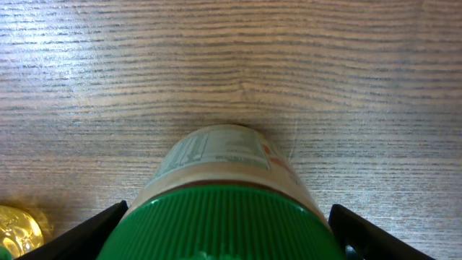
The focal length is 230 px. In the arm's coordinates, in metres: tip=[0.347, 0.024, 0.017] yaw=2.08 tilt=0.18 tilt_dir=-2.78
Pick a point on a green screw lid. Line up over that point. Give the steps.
Green screw lid: pixel (224, 222)
Where the gripper would land: (227, 182)
Gap right in the image ≈ -0.002 m
Gap up in the image ≈ 0.022 m (measured parallel to the ground, though from here the point appears below the landing spot)
Image right, in the arm's axes = (cos(yaw), sin(yaw)) = (cos(2.08), sin(2.08)) = (-0.487, 0.873)
Image up, in the arm's axes = (-sin(yaw), cos(yaw)) = (-0.873, -0.487)
Move = gap right · image right + gap up · image up = -0.002 · (-0.487, 0.873) + 0.022 · (-0.873, -0.487) = (-0.018, -0.012) m
Target = tip + move = (0.347, 0.024) + (-0.018, -0.012) = (0.329, 0.012) m
Length of the move = √((-0.018)² + (-0.012)²) = 0.022 m
Already lined up (within 0.02 m)? 0.022 ≥ 0.02, so no
